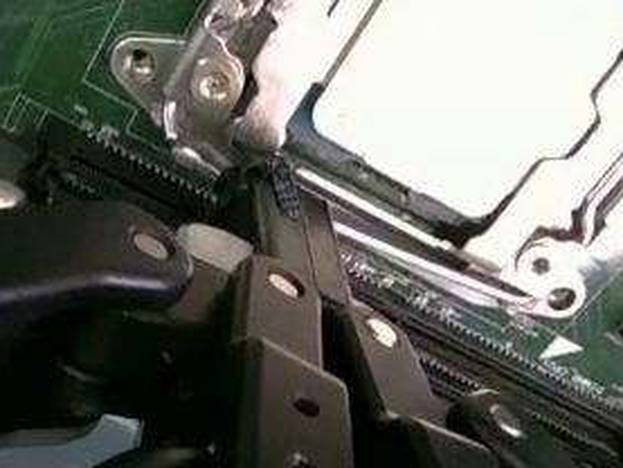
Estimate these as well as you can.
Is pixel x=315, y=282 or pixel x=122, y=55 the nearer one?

pixel x=315, y=282

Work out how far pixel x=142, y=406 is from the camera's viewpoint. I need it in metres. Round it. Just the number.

0.11

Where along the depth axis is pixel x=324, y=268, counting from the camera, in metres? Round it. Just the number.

0.14

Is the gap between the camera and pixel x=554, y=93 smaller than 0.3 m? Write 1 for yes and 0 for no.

1

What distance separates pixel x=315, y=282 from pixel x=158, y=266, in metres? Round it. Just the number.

0.03

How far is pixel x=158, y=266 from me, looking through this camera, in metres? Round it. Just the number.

0.11

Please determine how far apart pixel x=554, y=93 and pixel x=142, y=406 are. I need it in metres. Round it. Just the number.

0.09

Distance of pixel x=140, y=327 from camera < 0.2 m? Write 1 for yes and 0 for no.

1

